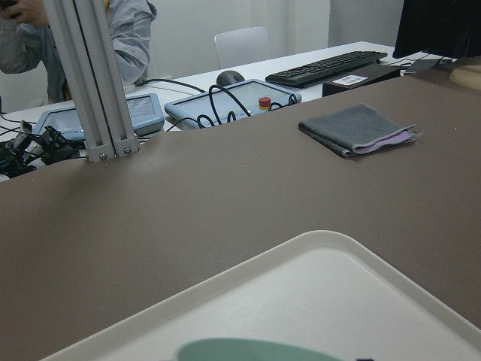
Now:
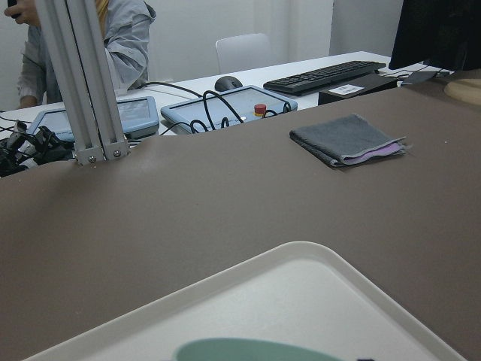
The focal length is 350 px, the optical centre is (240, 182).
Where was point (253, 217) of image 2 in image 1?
[269, 209]
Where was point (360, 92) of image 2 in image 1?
[364, 82]
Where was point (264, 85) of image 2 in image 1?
[267, 78]
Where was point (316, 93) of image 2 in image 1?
[320, 85]
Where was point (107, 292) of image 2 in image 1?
[129, 286]
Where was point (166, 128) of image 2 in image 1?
[171, 125]
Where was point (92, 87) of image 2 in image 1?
[102, 84]
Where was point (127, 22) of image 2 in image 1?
[128, 20]
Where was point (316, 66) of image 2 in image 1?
[317, 58]
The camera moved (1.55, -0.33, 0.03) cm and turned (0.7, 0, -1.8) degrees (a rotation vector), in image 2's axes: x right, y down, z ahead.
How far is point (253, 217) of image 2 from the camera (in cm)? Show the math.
Match in image 1: (269, 209)
Lens distortion: small
Without the rotation = (269, 209) rotated by (-0.7, 0, 1.8) degrees = (268, 214)
Shift in x = 268 − 253 = 15 px
Pixels from centre = 268 − 240 = 28 px
Depth = (focal length × move right − pixels from centre × move ahead) / shift = (350 × 1.55 − 28 × 0.03) / 15 = (542.5 − 0.84) / 15 = 541.66 / 15 = 36.1 cm
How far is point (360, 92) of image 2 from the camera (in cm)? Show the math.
Match in image 1: (364, 82)
Lens distortion: small
Without the rotation = (364, 82) rotated by (-0.7, 0, 1.8) degrees = (367, 91)
Shift in x = 367 − 360 = 7 px, too small to triangulate
Estimated depth ≈ 83.1 cm
